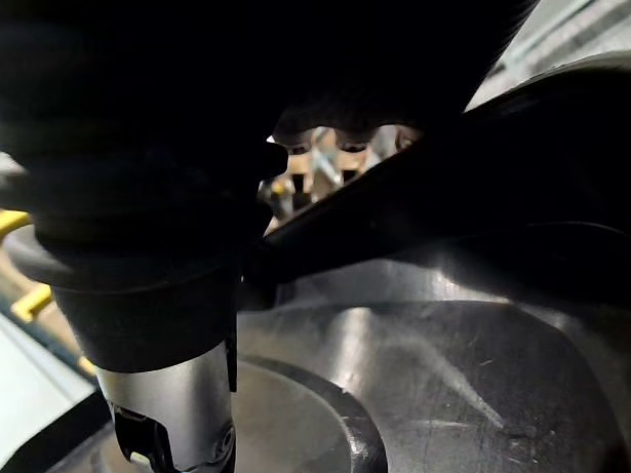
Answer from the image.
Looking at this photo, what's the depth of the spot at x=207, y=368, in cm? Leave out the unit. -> 7.9
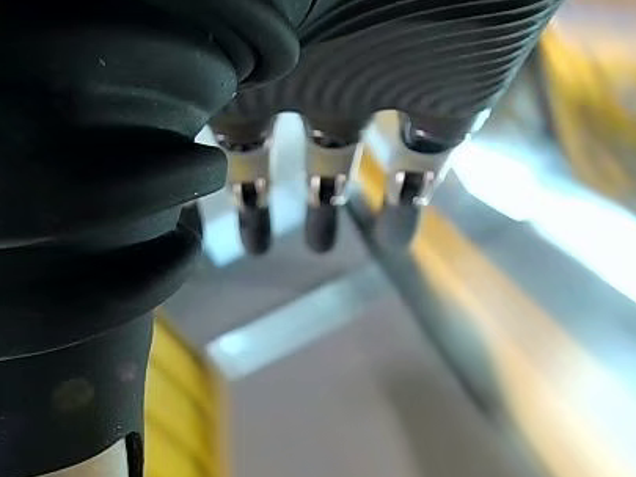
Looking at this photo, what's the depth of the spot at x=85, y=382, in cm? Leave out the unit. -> 6.4
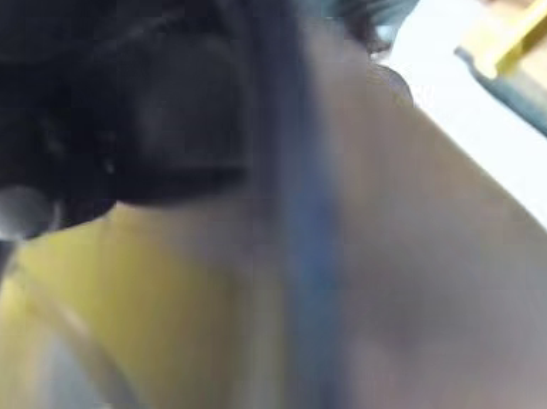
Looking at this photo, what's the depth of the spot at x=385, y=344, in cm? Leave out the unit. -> 8.1
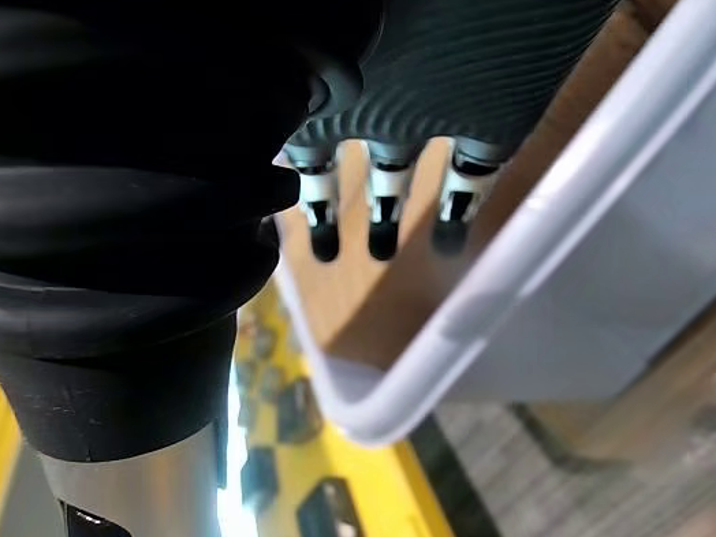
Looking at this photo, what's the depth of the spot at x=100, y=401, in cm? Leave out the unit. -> 6.1
